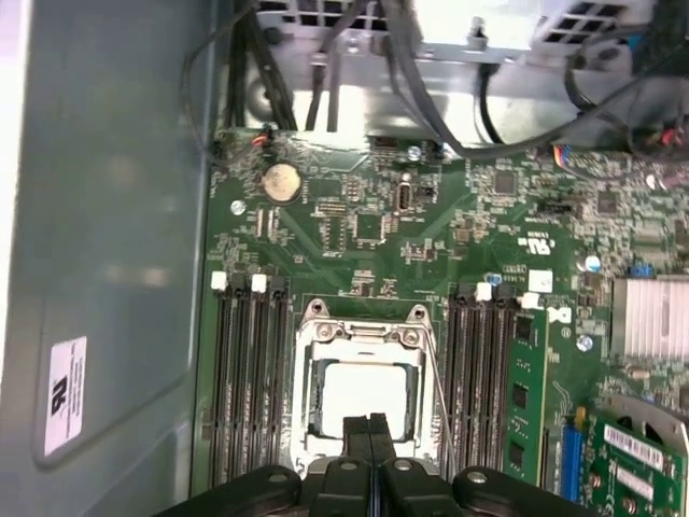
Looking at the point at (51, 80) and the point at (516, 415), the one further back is the point at (516, 415).
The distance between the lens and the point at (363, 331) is 9 inches.
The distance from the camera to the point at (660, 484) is 7 inches.
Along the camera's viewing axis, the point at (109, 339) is 6 inches out.
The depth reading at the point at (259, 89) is 10 inches.
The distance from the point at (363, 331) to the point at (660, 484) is 6 inches.
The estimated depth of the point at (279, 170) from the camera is 9 inches.
